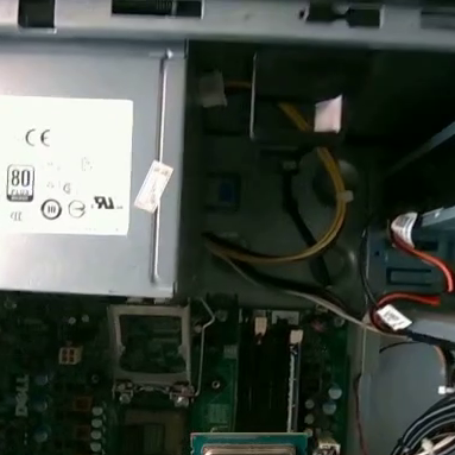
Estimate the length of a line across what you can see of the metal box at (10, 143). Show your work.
True span ≈ 7.9 cm
Edges: (4, 288), (15, 43)
Span in the image = √((15 − 4)² + (288 − 43)²) = 245 px
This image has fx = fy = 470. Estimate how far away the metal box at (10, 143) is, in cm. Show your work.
Depth = focal length × true span ÷ span in the image = 470 × 7.9 ÷ 245 = 15.2 cm
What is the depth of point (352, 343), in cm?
30.0
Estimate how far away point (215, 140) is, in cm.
30.0
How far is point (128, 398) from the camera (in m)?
0.290
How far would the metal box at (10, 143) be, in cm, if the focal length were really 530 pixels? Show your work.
Depth = focal length × true span ÷ span in the image = 530 × 7.9 ÷ 245 = 17.1 cm
